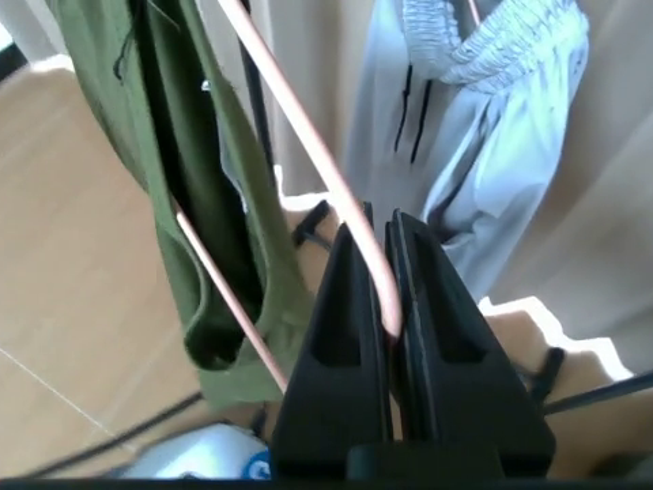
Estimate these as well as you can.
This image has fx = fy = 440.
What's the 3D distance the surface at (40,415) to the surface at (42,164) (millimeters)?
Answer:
Approximately 721 mm
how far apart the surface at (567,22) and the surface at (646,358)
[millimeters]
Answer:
Approximately 1099 mm
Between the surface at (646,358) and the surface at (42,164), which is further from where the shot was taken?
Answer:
The surface at (42,164)
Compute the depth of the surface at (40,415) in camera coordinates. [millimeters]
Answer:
Approximately 1086 mm
